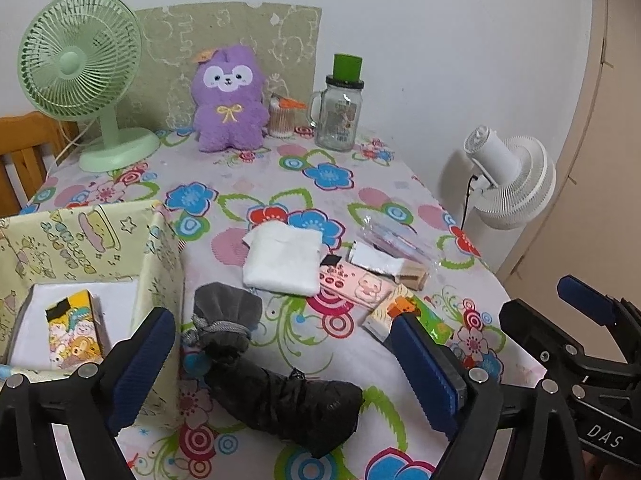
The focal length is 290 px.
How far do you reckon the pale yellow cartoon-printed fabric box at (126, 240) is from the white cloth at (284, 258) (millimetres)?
147
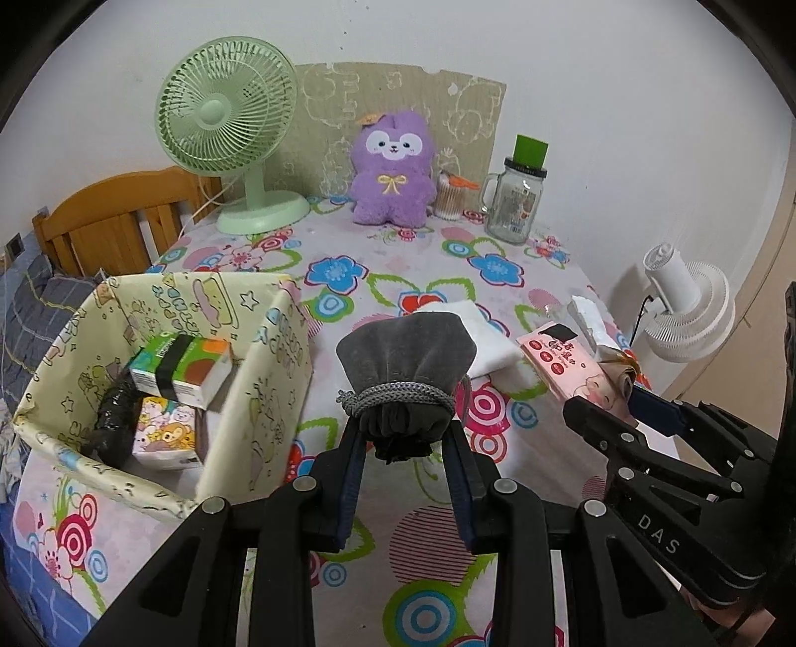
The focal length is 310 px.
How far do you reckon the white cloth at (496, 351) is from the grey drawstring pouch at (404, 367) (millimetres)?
171
